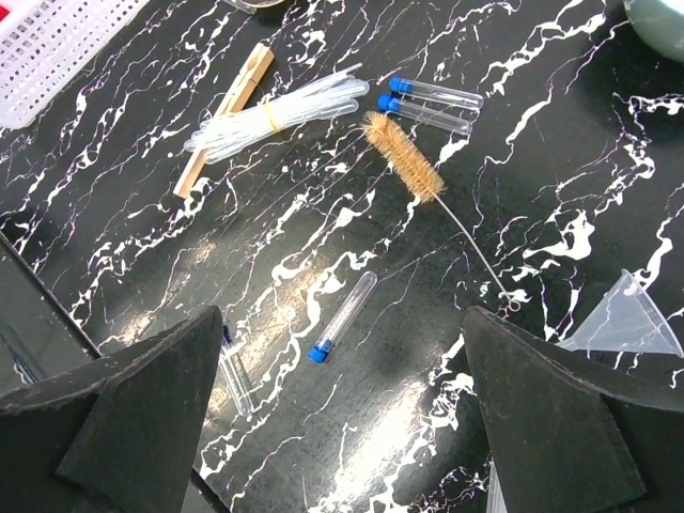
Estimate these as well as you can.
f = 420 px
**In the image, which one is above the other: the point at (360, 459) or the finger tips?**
The finger tips.

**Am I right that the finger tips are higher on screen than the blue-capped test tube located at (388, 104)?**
No.

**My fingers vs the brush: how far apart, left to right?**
Right by 0.065 metres.

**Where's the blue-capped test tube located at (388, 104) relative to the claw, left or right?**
Right.

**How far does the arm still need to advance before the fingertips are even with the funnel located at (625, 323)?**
0.078 metres.

